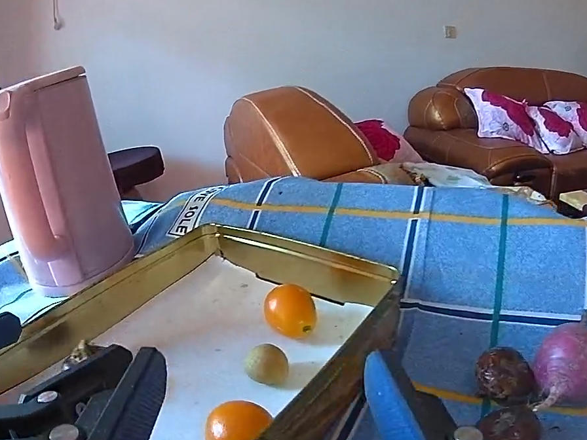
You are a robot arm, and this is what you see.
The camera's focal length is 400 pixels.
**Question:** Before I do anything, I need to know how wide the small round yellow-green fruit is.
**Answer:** ~2.8 cm.

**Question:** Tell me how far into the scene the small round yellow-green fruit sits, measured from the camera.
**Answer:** ~23.9 cm.

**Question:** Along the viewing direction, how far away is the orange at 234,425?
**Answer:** ~17.9 cm.

